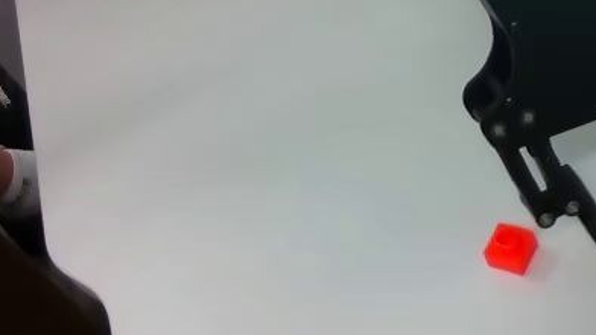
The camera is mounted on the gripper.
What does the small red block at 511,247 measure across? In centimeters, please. 1.8
